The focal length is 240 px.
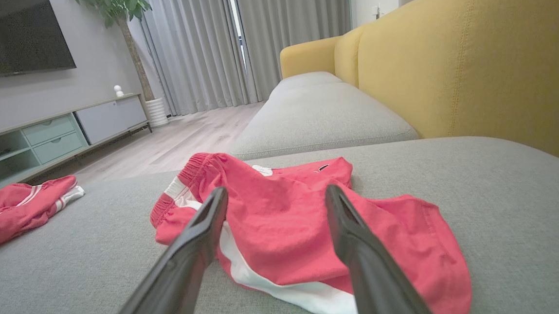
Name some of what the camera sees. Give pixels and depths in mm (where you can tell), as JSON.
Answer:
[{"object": "dark TV", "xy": [9, 28]}, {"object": "plant", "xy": [111, 0], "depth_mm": 2699}]

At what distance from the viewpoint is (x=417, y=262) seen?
0.192 meters

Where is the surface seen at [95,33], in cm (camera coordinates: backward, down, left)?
(-278.4, -145.7, 216.5)

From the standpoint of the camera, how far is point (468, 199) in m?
0.274

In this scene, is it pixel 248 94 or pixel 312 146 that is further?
pixel 248 94

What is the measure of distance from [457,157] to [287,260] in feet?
1.102

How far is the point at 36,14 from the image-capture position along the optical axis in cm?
202.3

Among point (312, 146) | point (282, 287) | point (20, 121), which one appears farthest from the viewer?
point (20, 121)

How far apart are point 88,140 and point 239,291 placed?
2.593 meters

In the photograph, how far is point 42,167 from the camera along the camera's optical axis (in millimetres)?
1712

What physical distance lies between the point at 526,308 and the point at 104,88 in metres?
3.593

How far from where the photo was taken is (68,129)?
6.447 feet

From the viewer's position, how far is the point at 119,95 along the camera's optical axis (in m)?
2.849

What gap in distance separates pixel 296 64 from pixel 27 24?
2491 mm

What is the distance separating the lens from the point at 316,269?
0.193 m

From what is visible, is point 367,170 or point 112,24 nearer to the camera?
point 367,170

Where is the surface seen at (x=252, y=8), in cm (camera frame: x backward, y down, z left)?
(-342.6, -204.9, 37.3)

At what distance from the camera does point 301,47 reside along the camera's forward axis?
9.009ft
